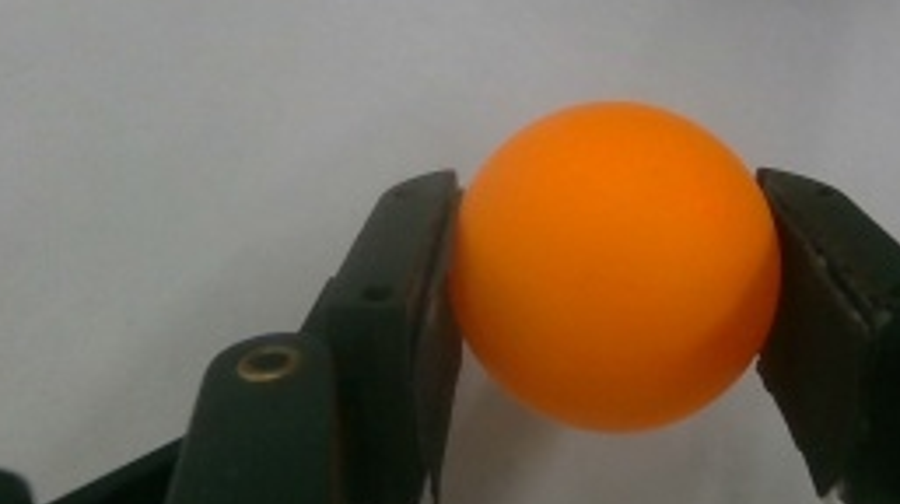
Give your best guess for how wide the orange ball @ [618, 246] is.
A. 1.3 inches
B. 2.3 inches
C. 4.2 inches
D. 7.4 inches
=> A. 1.3 inches
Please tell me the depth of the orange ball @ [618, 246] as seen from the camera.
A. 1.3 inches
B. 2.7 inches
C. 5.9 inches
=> B. 2.7 inches
